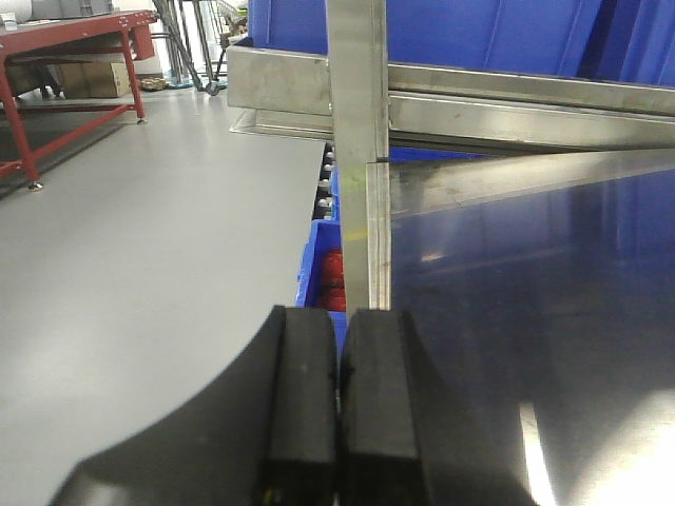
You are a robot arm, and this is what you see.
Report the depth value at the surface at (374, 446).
about 8 centimeters

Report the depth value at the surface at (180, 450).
about 7 centimeters

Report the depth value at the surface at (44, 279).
about 173 centimeters

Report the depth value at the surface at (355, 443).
about 8 centimeters

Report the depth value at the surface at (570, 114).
about 61 centimeters

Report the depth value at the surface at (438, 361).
about 33 centimeters

